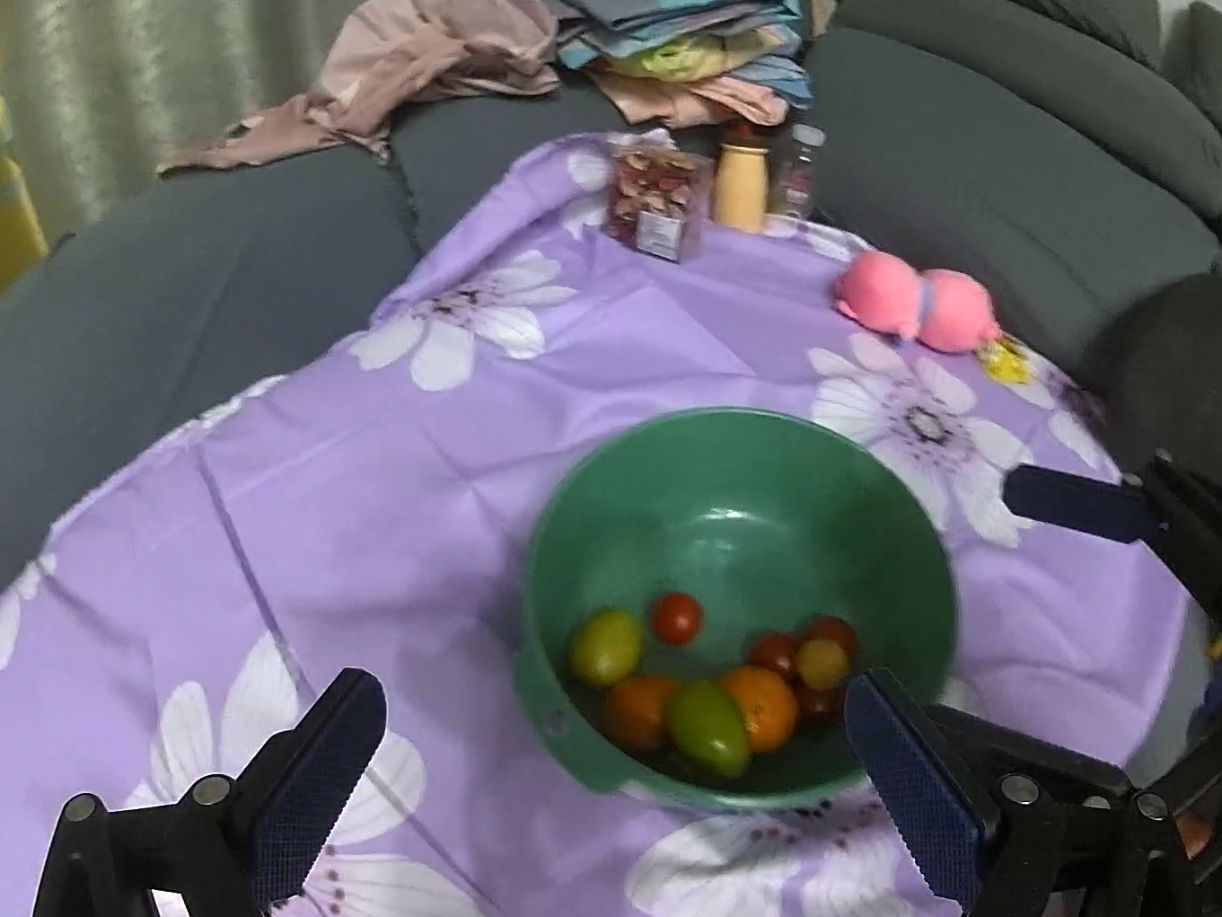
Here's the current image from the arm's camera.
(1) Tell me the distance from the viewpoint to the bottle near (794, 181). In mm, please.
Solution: Around 593 mm
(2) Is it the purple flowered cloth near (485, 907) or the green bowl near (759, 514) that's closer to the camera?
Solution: The purple flowered cloth
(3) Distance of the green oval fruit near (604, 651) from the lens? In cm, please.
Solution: Around 26 cm
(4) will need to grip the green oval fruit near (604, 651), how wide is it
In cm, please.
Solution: Around 3 cm
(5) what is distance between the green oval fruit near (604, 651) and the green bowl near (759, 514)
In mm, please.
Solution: Around 129 mm
